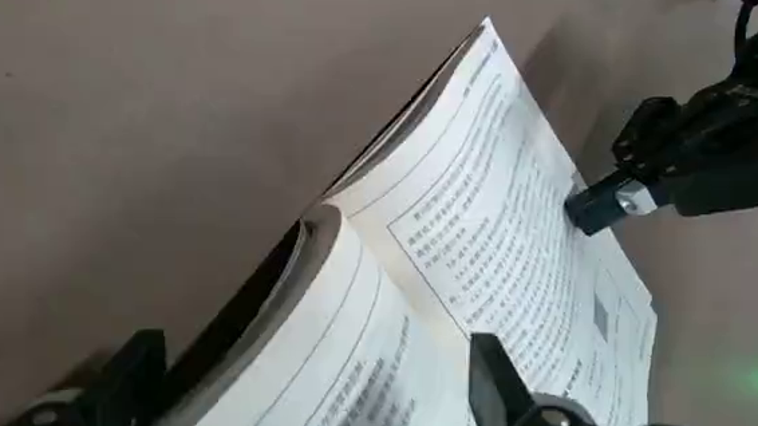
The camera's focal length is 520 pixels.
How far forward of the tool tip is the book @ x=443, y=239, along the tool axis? Roughly 7.3 centimetres ahead of the tips.
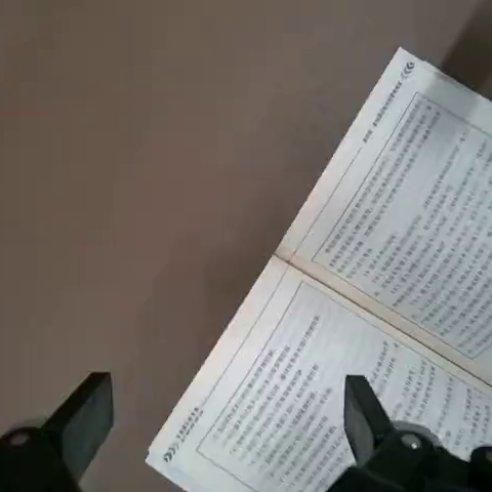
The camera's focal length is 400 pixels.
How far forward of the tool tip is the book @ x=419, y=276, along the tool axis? Roughly 10.0 centimetres ahead of the tips.
